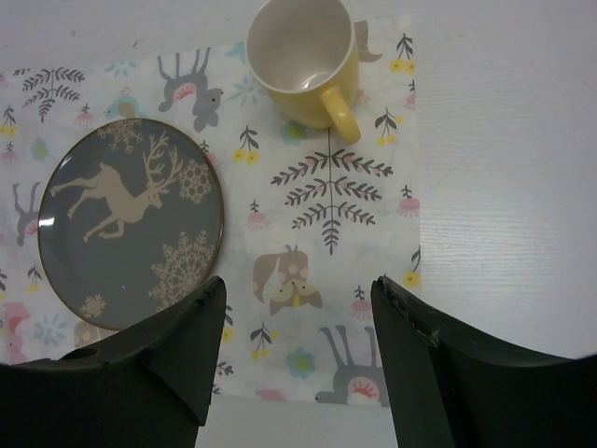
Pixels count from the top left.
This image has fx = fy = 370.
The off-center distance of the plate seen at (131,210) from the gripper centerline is seventeen centimetres to the left.
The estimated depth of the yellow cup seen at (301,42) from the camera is thirty centimetres.
